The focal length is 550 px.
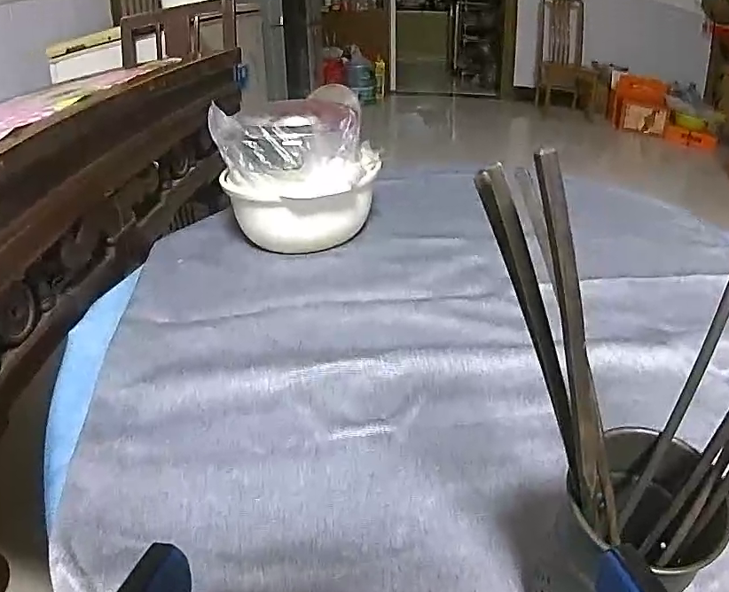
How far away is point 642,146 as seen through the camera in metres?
3.512

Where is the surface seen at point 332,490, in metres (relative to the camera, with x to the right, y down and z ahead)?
(-0.021, 0.123, 0.331)

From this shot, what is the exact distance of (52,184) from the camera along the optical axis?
486mm

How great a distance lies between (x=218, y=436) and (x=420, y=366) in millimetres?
168

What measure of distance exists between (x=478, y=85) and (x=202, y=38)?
12.383 feet

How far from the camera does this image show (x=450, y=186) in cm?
79.0

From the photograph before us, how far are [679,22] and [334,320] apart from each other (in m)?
5.139

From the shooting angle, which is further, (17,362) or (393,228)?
(393,228)

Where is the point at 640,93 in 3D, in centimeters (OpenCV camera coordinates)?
(218.2, -175.7, 383.5)

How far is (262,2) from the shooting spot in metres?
2.633

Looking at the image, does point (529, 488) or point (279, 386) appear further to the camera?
point (279, 386)

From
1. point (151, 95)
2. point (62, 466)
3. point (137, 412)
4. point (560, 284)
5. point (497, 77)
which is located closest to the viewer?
point (560, 284)

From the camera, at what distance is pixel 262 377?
43.0cm

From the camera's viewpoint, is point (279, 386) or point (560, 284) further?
point (279, 386)

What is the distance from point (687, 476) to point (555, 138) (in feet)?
12.090

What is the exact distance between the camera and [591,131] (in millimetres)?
3772

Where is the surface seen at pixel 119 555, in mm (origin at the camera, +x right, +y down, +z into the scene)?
(-155, 153, 284)

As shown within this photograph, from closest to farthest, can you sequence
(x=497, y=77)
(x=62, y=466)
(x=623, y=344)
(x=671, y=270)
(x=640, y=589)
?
(x=640, y=589) → (x=62, y=466) → (x=623, y=344) → (x=671, y=270) → (x=497, y=77)

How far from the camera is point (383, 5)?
4.330 metres

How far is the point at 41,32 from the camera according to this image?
1663 mm

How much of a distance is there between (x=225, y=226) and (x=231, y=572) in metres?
0.492

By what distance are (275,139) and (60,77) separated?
62.28 inches

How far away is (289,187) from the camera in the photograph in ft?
1.842
